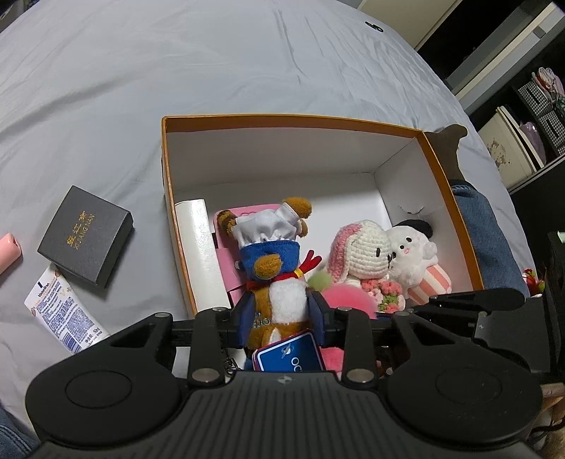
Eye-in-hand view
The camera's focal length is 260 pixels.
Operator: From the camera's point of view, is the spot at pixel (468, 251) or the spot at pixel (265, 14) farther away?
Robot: the spot at pixel (265, 14)
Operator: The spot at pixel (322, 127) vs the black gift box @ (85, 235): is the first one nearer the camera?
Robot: no
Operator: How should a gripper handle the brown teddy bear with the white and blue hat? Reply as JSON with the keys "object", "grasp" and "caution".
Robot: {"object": "brown teddy bear with the white and blue hat", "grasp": "close gently around the body and lift straight up", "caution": "avoid pulling on the hat or snagging the toys beside it"}
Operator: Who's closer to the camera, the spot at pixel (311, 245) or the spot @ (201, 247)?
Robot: the spot @ (201, 247)
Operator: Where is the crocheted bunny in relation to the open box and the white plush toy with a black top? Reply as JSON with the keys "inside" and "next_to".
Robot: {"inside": "open box", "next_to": "white plush toy with a black top"}
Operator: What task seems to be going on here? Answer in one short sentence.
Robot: The gripper seems to be putting soft toys into a box or taking them out.
